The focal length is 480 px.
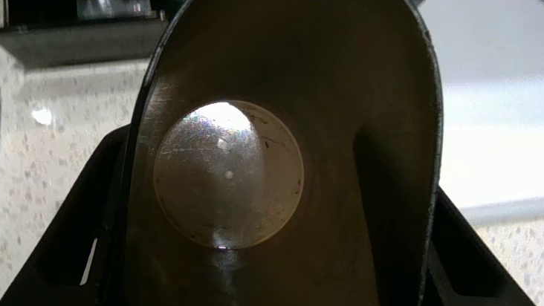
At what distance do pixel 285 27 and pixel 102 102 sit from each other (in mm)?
213

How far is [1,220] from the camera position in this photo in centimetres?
25.1

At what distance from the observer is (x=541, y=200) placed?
436 millimetres

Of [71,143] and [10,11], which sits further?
[71,143]

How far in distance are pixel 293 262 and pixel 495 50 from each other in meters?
0.436

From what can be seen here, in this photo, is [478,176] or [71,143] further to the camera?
[478,176]

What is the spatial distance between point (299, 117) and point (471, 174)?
1.204 ft

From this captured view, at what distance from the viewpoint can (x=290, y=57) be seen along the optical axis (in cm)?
9.2

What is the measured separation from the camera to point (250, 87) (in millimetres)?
107

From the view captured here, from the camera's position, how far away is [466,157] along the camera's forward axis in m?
0.438

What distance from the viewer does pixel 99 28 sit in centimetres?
22.5

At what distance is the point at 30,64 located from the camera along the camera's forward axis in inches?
10.20

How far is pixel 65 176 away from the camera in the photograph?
0.856 ft

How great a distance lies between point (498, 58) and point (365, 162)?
439 millimetres

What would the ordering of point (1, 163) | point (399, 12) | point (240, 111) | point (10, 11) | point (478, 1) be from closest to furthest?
1. point (399, 12)
2. point (240, 111)
3. point (10, 11)
4. point (1, 163)
5. point (478, 1)

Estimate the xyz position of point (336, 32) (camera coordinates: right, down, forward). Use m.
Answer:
(0.010, -0.019, 0.079)

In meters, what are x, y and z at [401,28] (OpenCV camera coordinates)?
(0.017, -0.017, 0.068)

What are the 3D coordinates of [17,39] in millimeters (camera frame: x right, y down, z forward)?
(-124, -56, 223)

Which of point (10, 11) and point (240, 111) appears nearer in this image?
point (240, 111)

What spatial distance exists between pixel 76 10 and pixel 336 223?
0.219 m

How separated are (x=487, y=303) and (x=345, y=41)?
0.142 ft

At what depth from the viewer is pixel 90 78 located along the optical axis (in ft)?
0.897

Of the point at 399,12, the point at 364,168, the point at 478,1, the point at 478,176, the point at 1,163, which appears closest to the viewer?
the point at 399,12
